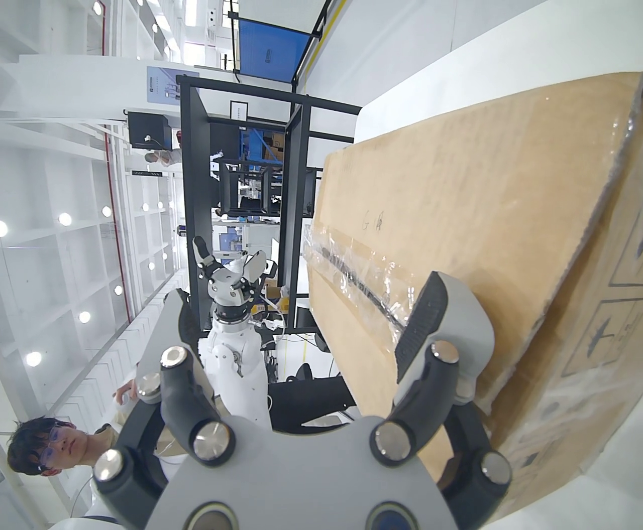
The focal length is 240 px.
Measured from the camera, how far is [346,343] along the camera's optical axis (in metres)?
0.216

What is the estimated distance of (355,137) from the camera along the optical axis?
61.5 centimetres

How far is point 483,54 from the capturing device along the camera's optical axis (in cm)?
26.7

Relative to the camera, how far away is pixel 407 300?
0.137m

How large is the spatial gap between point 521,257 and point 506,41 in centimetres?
31.1

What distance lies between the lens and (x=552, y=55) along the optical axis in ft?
0.639

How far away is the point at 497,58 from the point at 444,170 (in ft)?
0.833

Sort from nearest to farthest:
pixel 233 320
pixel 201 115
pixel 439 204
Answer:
pixel 439 204, pixel 233 320, pixel 201 115

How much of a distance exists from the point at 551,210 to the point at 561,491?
11.23 inches

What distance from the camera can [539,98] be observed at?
8.9cm

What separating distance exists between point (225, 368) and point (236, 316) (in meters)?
0.132

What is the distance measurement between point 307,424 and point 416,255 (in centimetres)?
101.5

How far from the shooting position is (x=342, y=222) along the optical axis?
23.5 centimetres

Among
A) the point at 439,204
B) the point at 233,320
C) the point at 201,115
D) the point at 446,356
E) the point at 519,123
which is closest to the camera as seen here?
the point at 446,356

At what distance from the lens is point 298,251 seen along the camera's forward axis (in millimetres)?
818

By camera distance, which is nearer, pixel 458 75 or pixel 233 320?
pixel 458 75

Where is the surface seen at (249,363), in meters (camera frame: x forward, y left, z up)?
(0.530, 0.146, -0.220)

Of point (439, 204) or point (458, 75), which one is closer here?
point (439, 204)

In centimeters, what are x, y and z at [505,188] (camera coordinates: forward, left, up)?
(10.2, -8.3, 3.3)

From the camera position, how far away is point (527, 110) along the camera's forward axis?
0.093m

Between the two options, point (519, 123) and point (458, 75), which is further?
point (458, 75)

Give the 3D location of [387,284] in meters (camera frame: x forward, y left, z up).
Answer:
(0.158, -0.046, -0.015)

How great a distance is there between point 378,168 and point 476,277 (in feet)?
0.420
